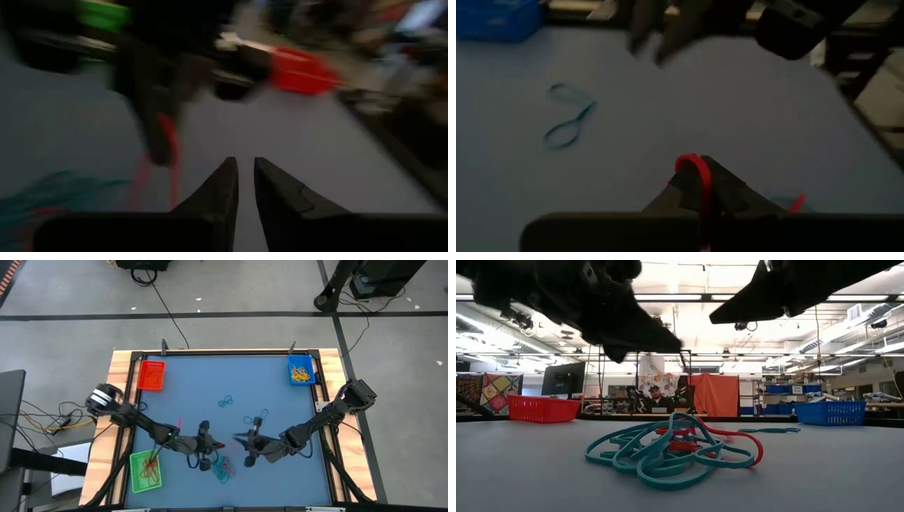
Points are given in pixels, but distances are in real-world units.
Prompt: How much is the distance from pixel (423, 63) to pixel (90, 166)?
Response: 3760 mm

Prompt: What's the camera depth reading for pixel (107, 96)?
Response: 322 mm

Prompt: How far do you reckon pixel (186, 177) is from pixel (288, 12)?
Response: 4520 mm

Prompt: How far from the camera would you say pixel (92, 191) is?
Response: 217 mm

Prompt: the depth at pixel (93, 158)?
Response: 244 mm

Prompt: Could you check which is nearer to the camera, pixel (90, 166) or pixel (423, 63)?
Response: pixel (90, 166)

